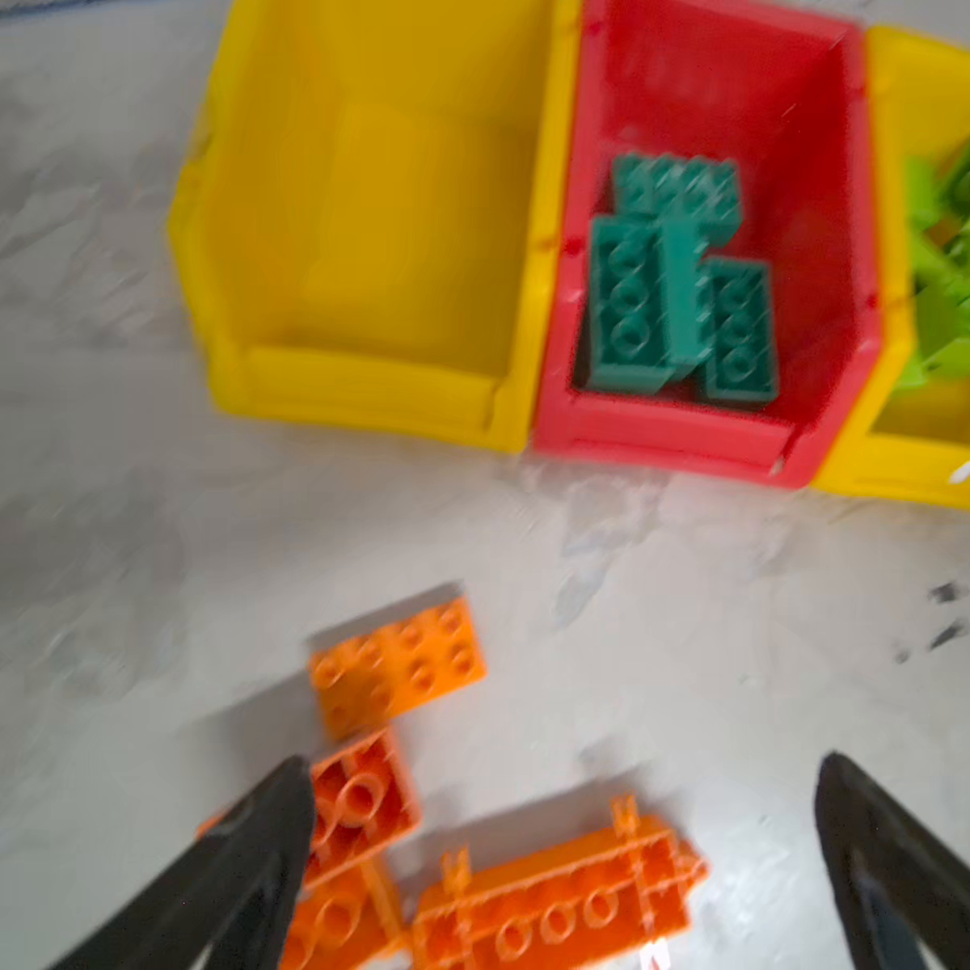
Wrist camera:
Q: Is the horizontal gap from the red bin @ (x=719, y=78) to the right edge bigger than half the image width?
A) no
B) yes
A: A) no
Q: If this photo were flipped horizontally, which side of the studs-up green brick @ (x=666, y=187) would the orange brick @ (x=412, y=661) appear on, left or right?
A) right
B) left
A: A) right
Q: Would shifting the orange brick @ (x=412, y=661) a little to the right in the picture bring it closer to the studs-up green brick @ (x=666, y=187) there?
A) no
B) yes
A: B) yes
